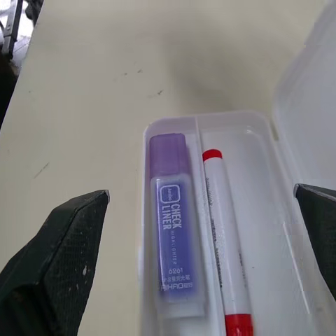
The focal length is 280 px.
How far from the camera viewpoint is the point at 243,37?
0.939ft

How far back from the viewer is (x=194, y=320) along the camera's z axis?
0.484 feet

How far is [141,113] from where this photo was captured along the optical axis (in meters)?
0.244

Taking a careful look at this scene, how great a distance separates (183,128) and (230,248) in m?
0.104

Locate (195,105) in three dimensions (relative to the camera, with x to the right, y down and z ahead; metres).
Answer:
(0.024, -0.055, 0.241)

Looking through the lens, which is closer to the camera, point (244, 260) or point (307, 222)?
point (307, 222)

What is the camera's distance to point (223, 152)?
8.06 inches

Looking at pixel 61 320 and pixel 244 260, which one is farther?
pixel 244 260

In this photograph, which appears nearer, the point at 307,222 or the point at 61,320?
the point at 61,320

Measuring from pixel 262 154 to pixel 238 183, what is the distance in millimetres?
29

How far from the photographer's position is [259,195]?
0.182m

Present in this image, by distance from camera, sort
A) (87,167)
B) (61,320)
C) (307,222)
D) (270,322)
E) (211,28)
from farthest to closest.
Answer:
(211,28), (87,167), (270,322), (307,222), (61,320)

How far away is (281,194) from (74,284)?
0.147 m

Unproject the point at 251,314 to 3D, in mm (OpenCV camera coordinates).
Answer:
(45, 78, 145)

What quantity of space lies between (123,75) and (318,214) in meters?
0.239

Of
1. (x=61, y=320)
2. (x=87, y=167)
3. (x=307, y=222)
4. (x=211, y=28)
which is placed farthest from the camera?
(x=211, y=28)

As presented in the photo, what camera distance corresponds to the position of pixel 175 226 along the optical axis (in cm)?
15.6

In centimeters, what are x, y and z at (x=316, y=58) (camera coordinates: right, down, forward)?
(8.6, -6.4, 15.6)

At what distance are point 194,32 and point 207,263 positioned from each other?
0.251 metres

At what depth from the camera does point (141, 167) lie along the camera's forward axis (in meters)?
0.212

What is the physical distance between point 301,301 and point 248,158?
0.316 ft

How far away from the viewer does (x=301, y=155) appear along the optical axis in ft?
0.575

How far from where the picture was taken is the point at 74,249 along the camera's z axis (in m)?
0.072
